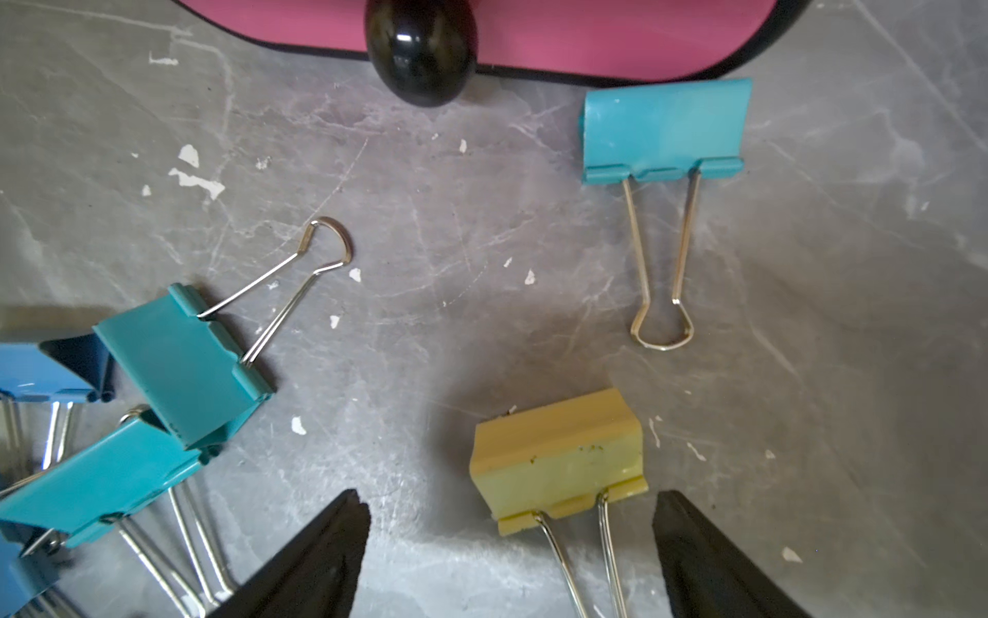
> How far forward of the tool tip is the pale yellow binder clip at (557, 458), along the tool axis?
The pale yellow binder clip at (557, 458): 1.0 cm.
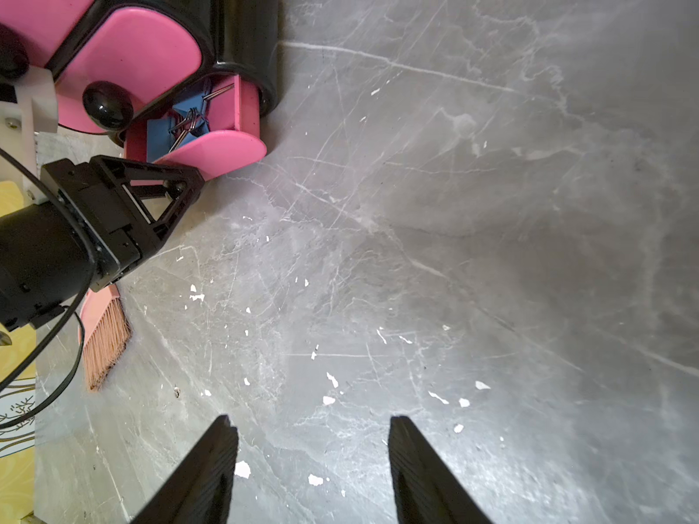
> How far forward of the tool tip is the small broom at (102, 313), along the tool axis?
The small broom at (102, 313): 26.3 cm.
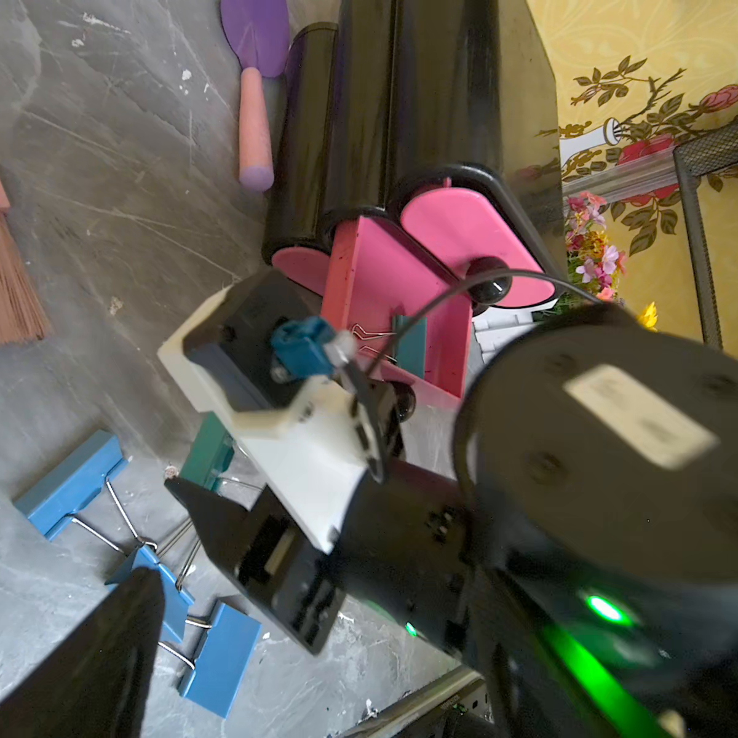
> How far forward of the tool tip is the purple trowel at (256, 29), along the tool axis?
The purple trowel at (256, 29): 36.5 cm.
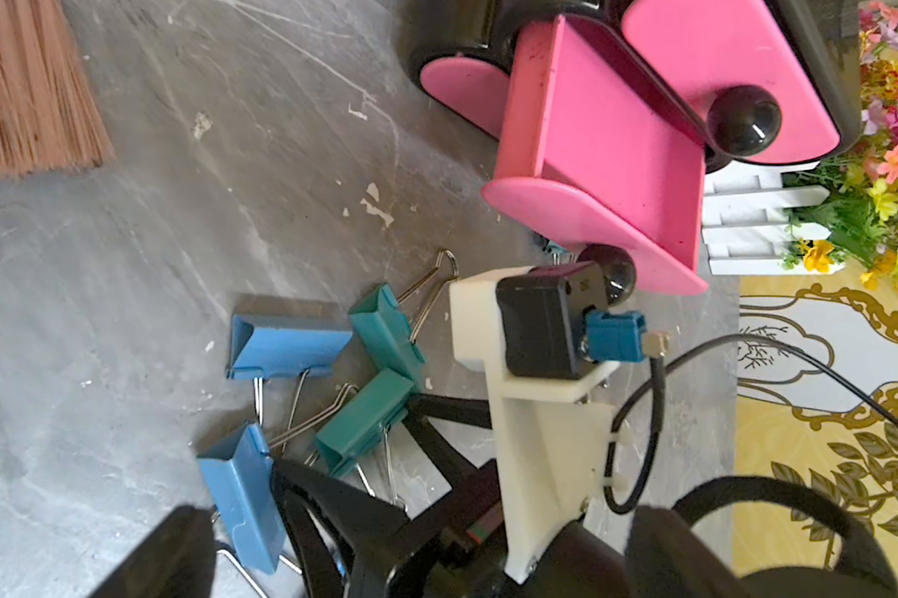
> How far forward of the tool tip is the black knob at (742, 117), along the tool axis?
The black knob at (742, 117): 18.1 cm.
